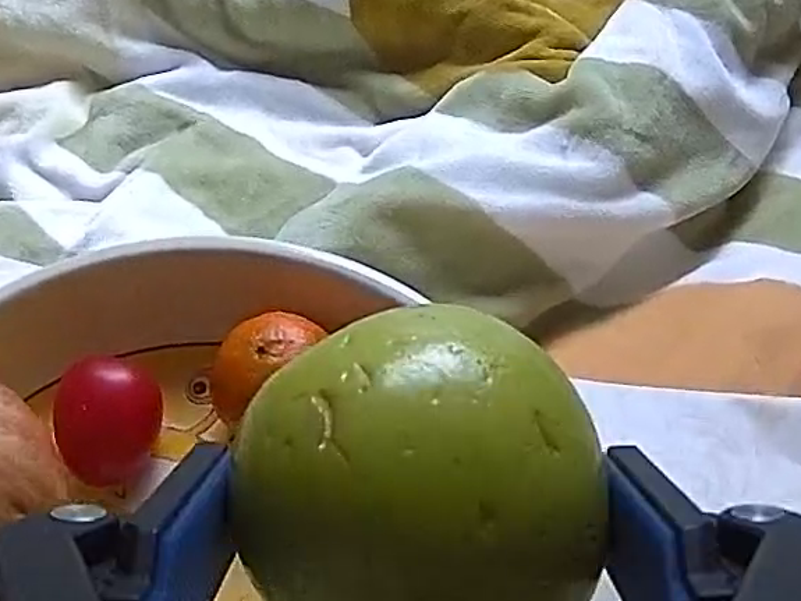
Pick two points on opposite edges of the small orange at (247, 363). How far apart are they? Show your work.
Actual size ≈ 3.1 cm
Edges: (212, 398), (297, 315)
Size in pixels = √((297 - 212)² + (398 - 315)²) = 119 px
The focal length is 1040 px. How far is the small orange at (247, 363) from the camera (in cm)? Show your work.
Depth = focal length · actual size / size in pixels = 1040 · 3.1 / 119 = 27.1 cm
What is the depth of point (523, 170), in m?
0.491
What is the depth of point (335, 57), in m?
0.646
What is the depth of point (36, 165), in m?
0.615
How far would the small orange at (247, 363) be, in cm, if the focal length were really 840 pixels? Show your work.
Depth = focal length · actual size / size in pixels = 840 · 3.1 / 119 = 21.9 cm
